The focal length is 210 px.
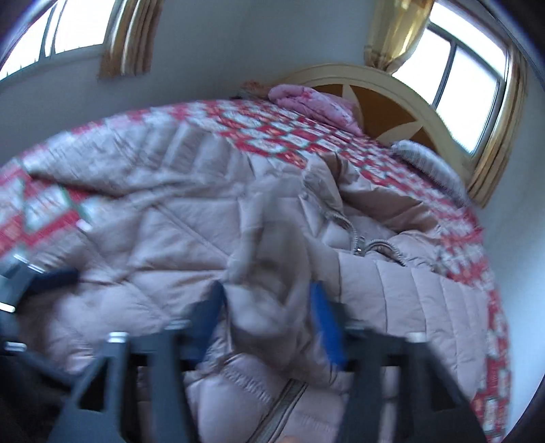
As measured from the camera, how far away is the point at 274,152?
1.592 feet

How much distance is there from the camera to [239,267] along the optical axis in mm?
117

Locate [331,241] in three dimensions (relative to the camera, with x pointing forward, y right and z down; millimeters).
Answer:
(251, 81, 12)

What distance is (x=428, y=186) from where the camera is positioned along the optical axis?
0.912m

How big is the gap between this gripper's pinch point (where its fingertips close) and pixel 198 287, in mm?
71

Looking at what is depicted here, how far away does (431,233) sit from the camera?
0.271 meters

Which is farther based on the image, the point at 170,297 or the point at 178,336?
the point at 170,297

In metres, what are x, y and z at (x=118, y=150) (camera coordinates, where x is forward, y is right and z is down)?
(0.260, -0.242, -0.133)

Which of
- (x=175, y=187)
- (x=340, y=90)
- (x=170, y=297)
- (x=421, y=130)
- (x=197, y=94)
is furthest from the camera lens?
(x=197, y=94)

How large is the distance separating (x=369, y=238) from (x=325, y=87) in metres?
1.568

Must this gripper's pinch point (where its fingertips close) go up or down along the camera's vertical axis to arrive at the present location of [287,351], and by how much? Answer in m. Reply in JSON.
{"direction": "down", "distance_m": 0.038}

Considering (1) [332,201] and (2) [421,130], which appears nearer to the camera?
(1) [332,201]

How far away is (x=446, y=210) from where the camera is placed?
72.3cm

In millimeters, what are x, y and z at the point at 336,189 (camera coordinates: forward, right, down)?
(274, 96, -58)

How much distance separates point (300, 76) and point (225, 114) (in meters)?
1.158

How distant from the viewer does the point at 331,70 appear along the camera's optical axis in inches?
47.70

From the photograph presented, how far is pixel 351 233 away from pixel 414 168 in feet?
3.822

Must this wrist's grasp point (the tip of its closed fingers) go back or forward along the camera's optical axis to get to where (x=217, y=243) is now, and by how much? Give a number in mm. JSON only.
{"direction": "forward", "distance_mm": 75}

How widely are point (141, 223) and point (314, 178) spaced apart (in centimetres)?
21.6

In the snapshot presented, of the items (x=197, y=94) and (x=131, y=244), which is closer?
(x=131, y=244)

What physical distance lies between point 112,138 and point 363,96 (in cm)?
161.0

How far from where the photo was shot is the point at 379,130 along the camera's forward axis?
128.1 cm

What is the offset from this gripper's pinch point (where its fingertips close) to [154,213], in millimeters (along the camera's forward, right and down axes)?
(76, -123, -56)

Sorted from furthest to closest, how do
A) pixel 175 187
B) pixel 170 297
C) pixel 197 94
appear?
pixel 197 94, pixel 175 187, pixel 170 297

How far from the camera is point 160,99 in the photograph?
1237mm

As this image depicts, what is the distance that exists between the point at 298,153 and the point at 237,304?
0.506m

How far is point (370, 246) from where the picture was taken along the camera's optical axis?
259mm
